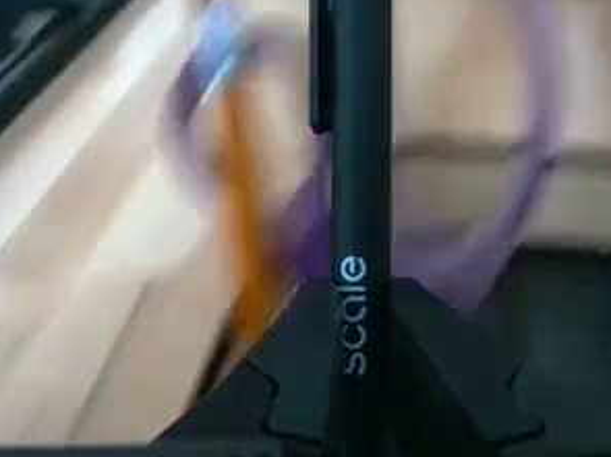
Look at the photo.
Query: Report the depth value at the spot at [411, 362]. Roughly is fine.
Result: Approx. 0.08 m.
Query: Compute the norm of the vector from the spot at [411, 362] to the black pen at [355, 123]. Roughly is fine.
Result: Approx. 0.04 m.
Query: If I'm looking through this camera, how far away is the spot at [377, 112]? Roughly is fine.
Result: Approx. 0.10 m.
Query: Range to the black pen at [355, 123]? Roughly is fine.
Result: Approx. 0.10 m.
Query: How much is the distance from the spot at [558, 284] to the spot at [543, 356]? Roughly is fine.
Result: Approx. 0.04 m.
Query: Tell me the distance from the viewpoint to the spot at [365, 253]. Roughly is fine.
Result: Approx. 0.10 m.
